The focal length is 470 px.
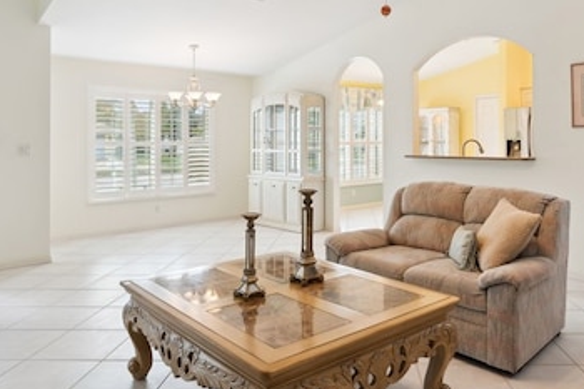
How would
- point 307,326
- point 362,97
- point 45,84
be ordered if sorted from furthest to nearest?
point 362,97
point 45,84
point 307,326

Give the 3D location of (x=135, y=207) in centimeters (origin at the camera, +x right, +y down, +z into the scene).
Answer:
(-218, 15, 710)

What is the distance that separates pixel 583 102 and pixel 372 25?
2742 millimetres

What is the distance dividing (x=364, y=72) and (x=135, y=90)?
3.93 meters

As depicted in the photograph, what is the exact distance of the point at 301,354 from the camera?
1.73 metres

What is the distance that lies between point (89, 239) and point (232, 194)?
7.44ft

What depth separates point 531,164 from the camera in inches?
172

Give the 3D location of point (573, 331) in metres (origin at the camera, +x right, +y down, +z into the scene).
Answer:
(1.89, 0.91, 3.12)

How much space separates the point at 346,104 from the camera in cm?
885

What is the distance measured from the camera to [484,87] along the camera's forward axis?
8.33 meters

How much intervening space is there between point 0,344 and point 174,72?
4801mm

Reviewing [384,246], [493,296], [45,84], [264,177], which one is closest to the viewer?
[493,296]

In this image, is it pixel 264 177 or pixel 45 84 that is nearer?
pixel 45 84

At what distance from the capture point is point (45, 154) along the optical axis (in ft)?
17.5

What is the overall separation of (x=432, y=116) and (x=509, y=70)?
195cm

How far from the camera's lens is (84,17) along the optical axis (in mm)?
5163

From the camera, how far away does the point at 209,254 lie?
557 cm

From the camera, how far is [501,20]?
14.4 feet

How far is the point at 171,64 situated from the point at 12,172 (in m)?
2.68

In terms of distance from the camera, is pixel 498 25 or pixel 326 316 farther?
pixel 498 25

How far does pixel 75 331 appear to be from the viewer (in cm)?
350

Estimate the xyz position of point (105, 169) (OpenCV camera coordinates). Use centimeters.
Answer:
(-252, -38, 683)
